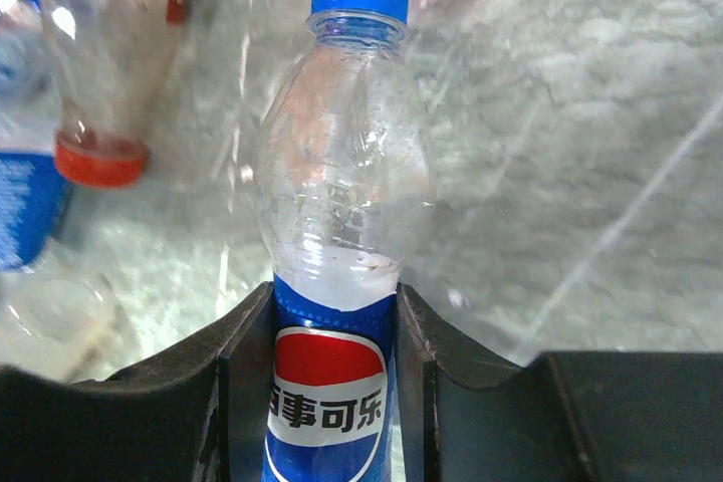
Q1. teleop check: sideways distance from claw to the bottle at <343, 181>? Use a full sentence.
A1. Lining my fingers up with the bottle at <343, 181> takes a sideways move of 0.2 cm right.

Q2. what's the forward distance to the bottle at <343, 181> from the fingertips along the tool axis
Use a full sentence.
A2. Only counting the approach direction, the bottle at <343, 181> is forward of the fingertip plane by 0.6 cm.

